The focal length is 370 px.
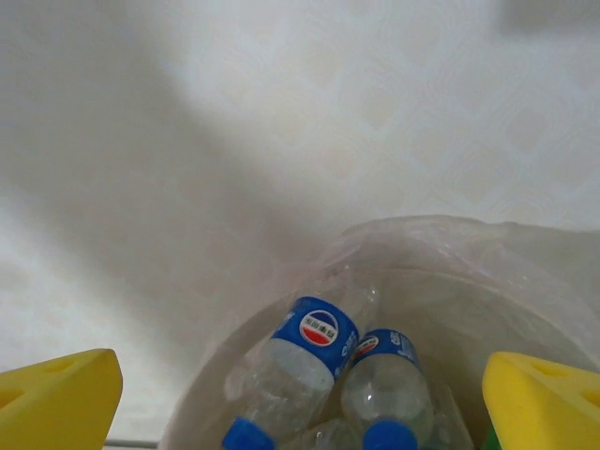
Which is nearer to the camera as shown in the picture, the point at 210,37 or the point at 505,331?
the point at 210,37

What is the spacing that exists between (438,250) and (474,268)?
0.030 m

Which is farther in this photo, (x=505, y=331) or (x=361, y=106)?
(x=505, y=331)

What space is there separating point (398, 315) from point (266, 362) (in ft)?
0.462

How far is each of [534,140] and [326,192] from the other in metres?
0.148

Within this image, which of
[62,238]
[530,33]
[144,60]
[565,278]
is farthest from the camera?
[62,238]

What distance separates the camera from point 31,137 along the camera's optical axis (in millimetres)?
309

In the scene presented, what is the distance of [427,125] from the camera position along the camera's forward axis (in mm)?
253

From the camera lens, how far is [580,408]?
0.211 ft

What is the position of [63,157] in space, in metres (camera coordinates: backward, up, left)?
(-0.314, 0.061, 0.203)

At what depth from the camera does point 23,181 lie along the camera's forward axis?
336 millimetres

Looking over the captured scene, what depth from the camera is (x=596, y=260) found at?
0.923ft

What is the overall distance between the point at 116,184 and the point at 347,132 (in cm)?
20.4

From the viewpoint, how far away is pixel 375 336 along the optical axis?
290 mm

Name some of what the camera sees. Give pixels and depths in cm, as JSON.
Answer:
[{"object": "thin bag", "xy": [441, 246], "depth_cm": 29.3}, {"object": "pale wall", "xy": [281, 112], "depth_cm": 26.4}]

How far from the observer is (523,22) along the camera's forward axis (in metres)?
0.214

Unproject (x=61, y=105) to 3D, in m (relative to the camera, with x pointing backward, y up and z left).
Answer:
(-0.288, 0.097, 0.188)

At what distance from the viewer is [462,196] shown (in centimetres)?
27.6
